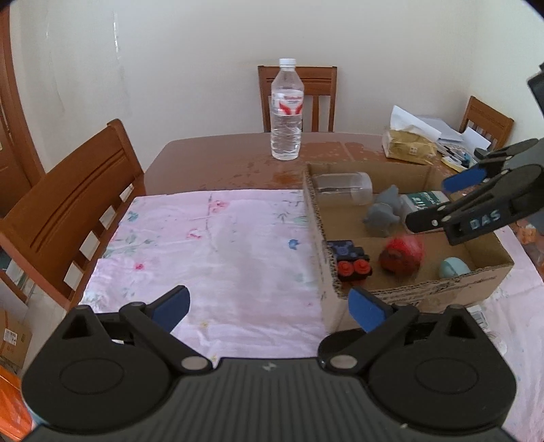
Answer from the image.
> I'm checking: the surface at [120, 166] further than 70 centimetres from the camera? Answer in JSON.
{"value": false}
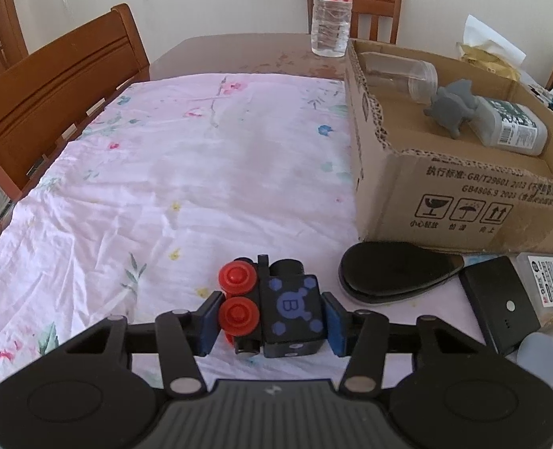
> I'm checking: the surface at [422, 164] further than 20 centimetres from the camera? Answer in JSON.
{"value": false}
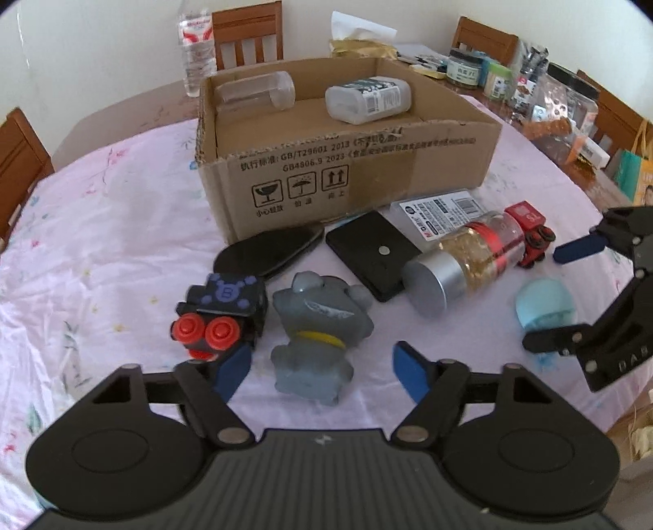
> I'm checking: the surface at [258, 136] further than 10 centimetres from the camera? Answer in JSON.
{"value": true}
